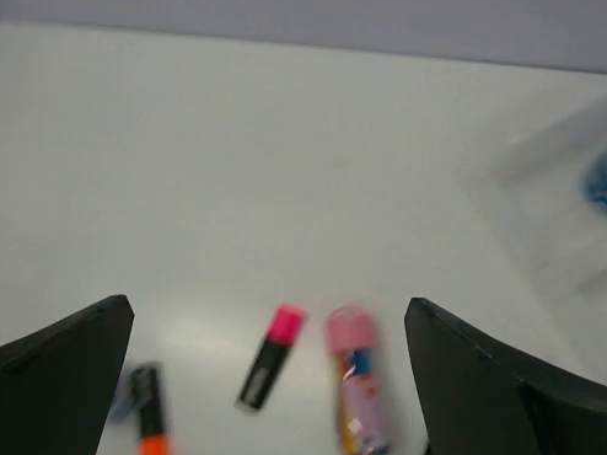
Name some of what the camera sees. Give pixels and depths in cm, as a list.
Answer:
- tray [544, 225]: 44.8 cm

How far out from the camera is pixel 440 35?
1.653ft

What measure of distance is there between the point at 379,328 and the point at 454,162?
0.594 ft

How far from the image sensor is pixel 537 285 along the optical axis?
434 mm

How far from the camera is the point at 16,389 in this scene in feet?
0.280

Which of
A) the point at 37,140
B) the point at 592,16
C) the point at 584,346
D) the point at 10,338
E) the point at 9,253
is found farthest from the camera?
the point at 37,140

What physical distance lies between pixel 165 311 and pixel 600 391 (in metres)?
0.463

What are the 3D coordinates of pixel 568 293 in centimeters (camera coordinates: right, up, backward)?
(23.3, -5.8, -42.9)

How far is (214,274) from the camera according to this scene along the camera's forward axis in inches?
19.65

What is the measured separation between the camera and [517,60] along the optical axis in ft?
1.684

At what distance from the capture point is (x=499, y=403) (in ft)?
0.277

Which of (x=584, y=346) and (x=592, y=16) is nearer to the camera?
(x=584, y=346)

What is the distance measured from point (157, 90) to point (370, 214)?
1.005ft

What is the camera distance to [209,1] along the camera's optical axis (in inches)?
20.76

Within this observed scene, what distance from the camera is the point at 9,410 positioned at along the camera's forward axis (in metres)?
0.083

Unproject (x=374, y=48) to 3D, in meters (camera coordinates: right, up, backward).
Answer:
(0.078, 0.198, -0.545)

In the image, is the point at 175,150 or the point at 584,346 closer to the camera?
the point at 584,346

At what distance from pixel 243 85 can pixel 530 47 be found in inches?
12.01
